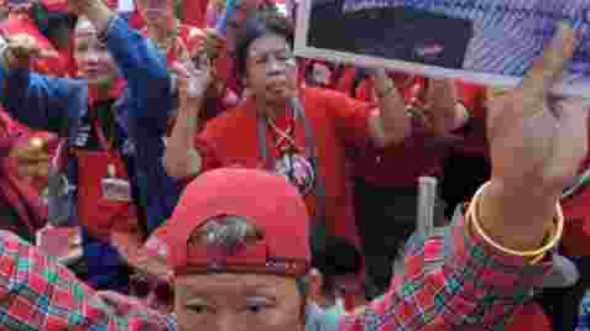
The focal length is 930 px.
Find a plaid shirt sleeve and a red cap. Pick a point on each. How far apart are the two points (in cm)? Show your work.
Plaid shirt sleeve: pixel (45, 318), depth ≈ 107.0 cm
Red cap: pixel (249, 205), depth ≈ 109.5 cm
Offset across the image ≈ 26.7 cm
Depth offset = 109.5 − 107.0 = 2.5 cm
Distance = √(offset across the image² + depth offset²) = √(26.7² + 2.5²) = 26.8 cm
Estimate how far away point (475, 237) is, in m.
0.945
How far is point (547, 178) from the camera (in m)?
0.921
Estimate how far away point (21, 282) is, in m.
1.058
